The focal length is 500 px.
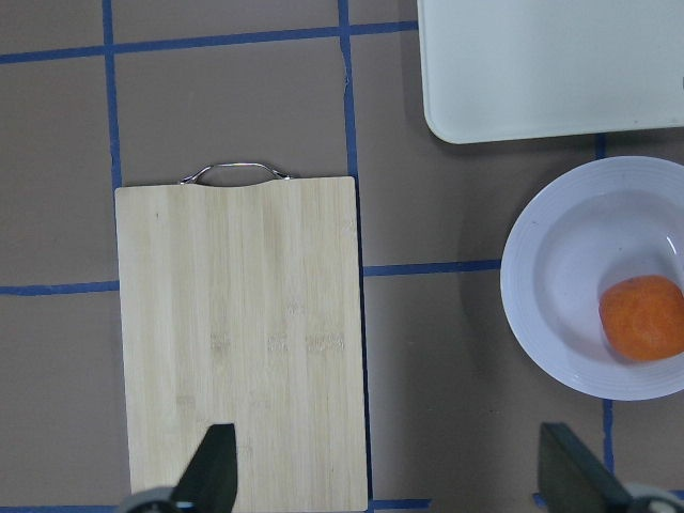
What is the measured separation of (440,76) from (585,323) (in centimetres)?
27.8

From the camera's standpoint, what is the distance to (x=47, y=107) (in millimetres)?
512

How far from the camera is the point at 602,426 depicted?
490 millimetres

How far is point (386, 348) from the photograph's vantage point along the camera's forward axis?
50.0 centimetres

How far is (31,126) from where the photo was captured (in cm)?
51.3

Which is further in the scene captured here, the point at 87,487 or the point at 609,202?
the point at 87,487

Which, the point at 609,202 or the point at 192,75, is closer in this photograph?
the point at 609,202

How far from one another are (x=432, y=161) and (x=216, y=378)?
0.308 metres

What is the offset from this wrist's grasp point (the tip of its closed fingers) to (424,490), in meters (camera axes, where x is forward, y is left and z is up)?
(0.343, -0.069, -0.178)

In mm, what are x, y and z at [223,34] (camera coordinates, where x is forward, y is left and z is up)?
(499, 122, 225)

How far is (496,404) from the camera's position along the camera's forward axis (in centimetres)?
49.6

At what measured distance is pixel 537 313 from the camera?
0.464 meters

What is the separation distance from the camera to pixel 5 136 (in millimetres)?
515

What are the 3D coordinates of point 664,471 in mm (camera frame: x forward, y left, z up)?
(488, -316, -211)

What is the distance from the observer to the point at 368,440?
0.503 m

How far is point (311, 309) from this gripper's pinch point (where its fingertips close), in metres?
0.339

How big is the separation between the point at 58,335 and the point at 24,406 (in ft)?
0.285

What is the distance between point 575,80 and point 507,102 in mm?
68

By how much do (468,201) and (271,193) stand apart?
19.6 centimetres

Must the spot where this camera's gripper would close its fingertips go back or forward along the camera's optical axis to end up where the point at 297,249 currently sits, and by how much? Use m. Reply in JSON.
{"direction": "forward", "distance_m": 0.335}

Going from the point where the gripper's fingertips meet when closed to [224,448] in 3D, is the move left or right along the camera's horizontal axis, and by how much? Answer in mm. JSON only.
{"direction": "left", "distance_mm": 45}

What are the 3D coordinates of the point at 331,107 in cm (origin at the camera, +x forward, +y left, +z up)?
(49.5, 1.3, 15.1)

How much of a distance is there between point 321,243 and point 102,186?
23.5 cm

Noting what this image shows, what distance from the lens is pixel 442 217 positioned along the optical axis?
49.3cm
